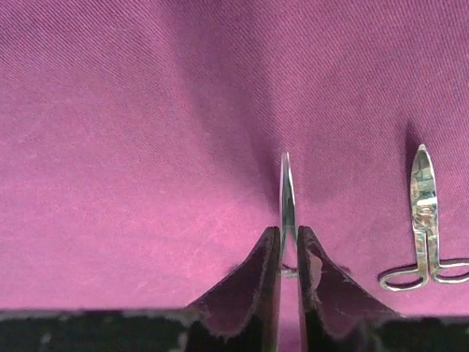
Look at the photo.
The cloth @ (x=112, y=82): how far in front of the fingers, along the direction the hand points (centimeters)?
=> 0.9
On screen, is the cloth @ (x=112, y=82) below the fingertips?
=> no
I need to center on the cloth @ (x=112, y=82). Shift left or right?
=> left
